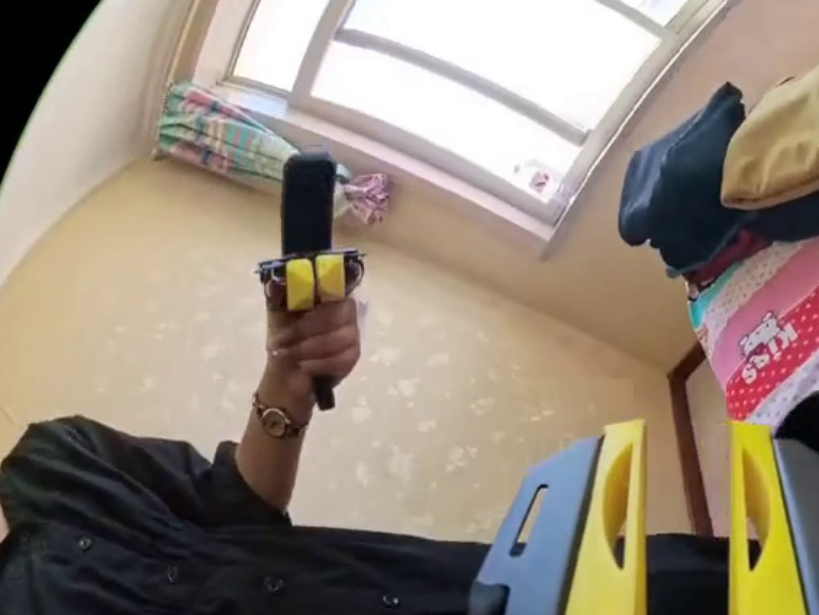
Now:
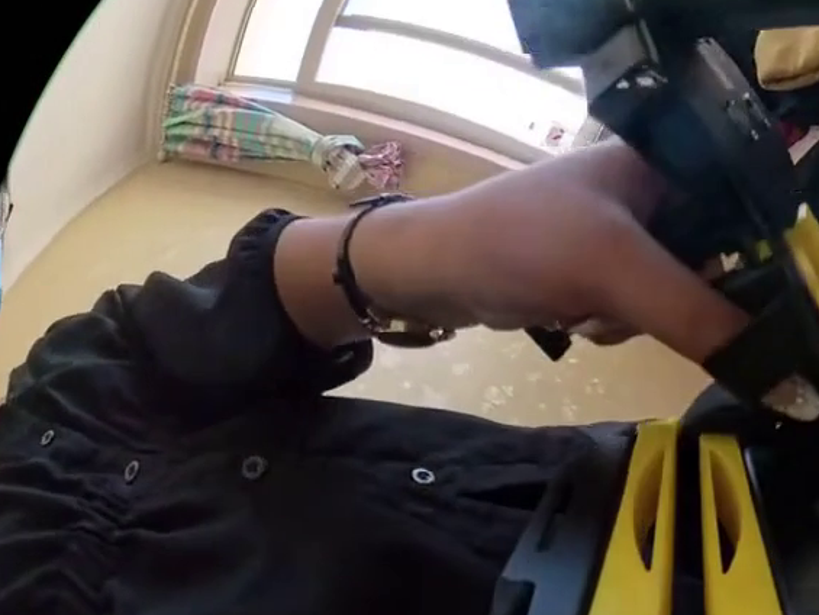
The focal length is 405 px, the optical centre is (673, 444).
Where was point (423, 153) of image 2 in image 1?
[408, 187]
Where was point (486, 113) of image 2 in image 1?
[475, 149]
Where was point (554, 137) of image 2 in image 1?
[538, 183]
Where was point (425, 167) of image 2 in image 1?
[408, 202]
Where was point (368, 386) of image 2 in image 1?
[332, 442]
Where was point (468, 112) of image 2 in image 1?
[458, 146]
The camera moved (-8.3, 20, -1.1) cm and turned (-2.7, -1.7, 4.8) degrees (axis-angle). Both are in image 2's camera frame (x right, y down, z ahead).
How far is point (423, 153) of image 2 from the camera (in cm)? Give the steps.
Match in image 1: (408, 187)
Lens distortion: too large to triangulate
Estimated depth ≈ 121.2 cm
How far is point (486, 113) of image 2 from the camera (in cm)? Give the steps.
Match in image 1: (475, 149)
Lens distortion: too large to triangulate
Estimated depth ≈ 128.9 cm
